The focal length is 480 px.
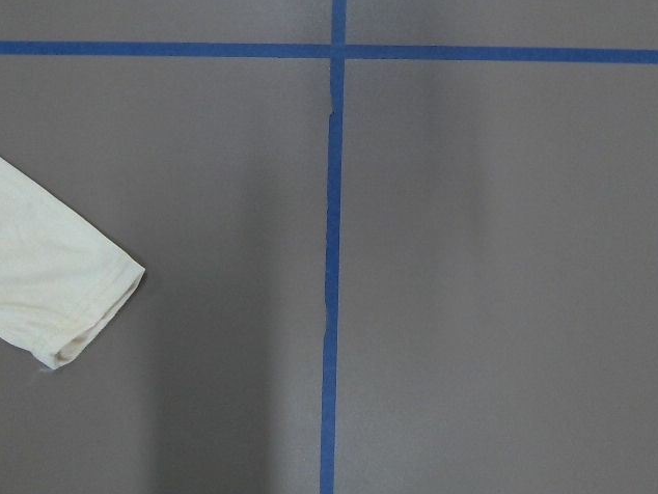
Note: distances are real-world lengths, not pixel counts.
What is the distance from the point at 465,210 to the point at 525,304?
8.0 cm

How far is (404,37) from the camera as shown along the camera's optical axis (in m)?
0.344

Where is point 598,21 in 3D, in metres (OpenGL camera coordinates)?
(0.193, 0.162, -0.341)

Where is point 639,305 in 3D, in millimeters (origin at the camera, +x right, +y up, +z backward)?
(221, -42, -339)

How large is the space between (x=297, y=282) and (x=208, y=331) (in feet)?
0.240

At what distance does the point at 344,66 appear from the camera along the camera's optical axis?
34.4 centimetres

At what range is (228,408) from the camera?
34.5 cm

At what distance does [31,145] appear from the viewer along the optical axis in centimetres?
35.0

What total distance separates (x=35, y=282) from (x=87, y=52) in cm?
17.1

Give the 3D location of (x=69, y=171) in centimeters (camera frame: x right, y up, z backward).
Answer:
(-18.9, 5.5, -34.9)

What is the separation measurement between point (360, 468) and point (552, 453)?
137mm

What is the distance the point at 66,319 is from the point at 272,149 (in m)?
0.190

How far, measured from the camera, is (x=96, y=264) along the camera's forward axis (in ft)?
1.130

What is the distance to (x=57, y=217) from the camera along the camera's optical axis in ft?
1.140

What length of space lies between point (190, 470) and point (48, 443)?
10.5 centimetres

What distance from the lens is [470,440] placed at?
0.342 metres

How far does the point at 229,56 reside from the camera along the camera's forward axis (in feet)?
1.136

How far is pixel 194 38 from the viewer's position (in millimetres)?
347
